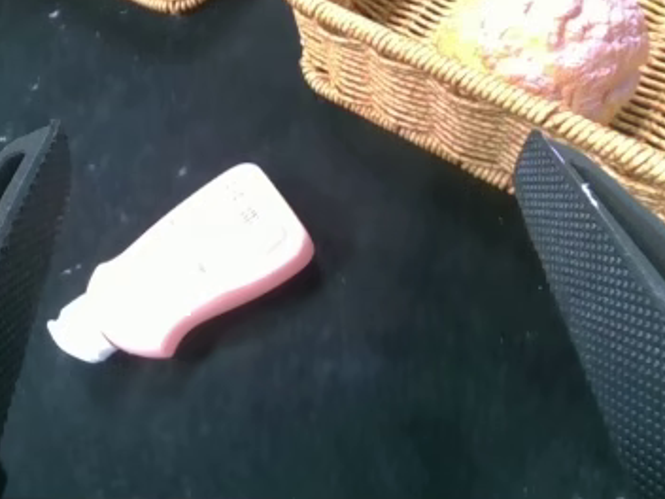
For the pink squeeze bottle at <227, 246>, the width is 45mm.
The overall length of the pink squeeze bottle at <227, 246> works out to 112mm.
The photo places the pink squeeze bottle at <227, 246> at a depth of 255mm.
